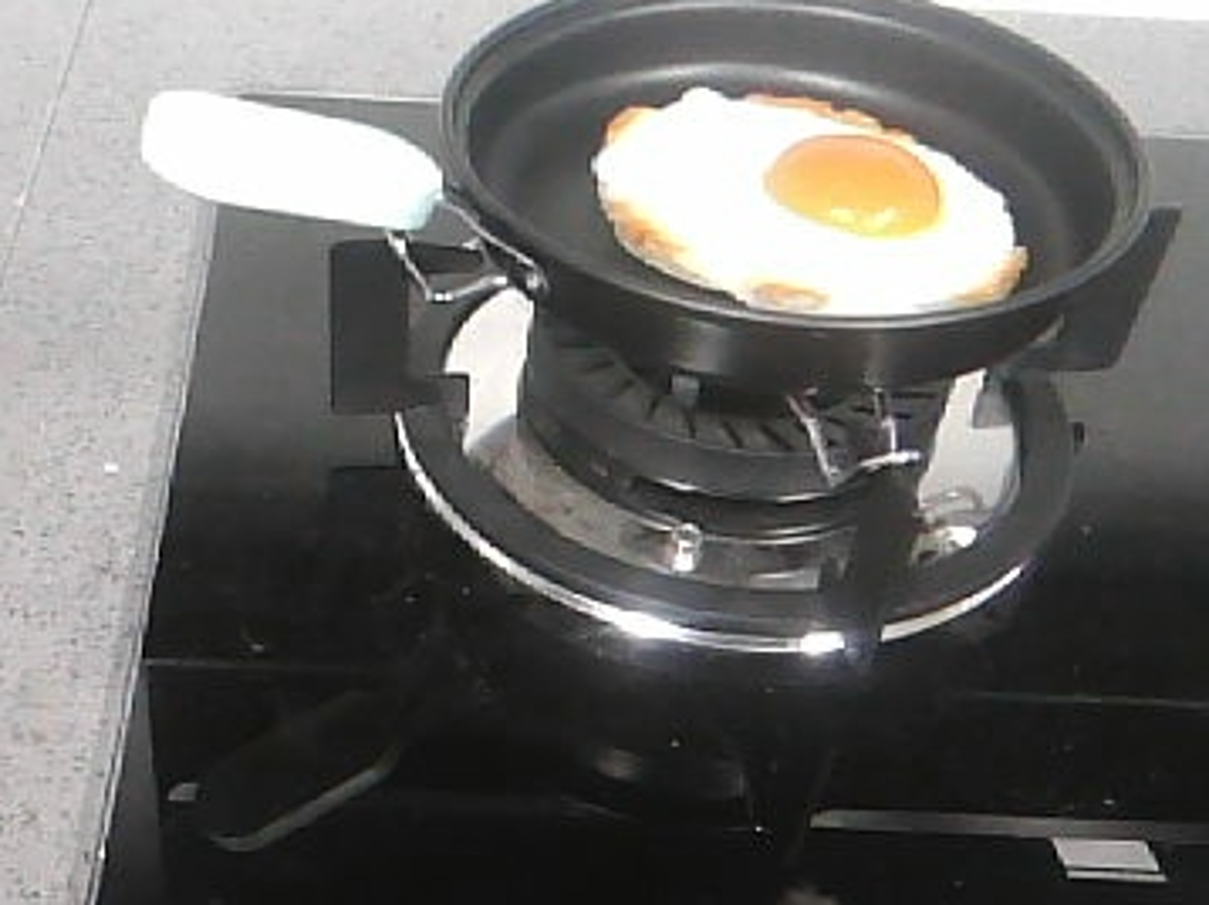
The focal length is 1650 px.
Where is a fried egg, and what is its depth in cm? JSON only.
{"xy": [778, 200], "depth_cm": 39.5}
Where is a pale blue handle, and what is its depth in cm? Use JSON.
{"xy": [258, 157], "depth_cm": 32.9}
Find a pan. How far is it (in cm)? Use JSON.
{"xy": [950, 79], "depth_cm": 43.5}
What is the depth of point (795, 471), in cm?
39.1
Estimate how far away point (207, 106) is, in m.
0.331
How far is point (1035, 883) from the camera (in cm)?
35.5
